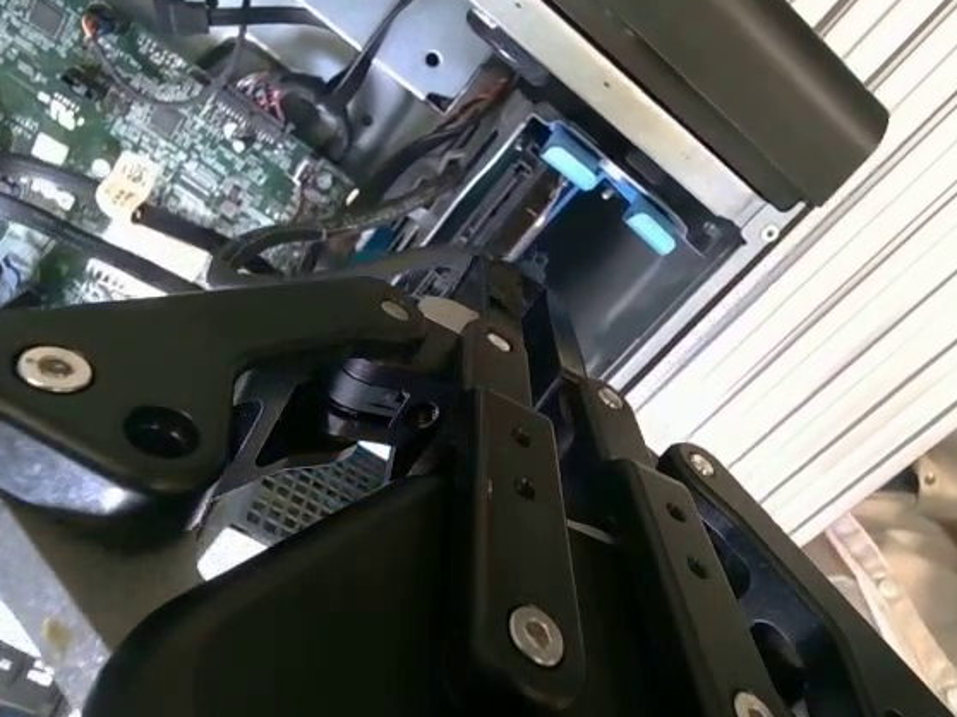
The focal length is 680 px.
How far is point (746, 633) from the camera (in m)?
0.076
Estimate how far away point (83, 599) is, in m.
0.060
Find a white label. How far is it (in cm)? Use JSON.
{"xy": [129, 184], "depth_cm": 20.5}
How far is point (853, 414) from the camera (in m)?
0.419
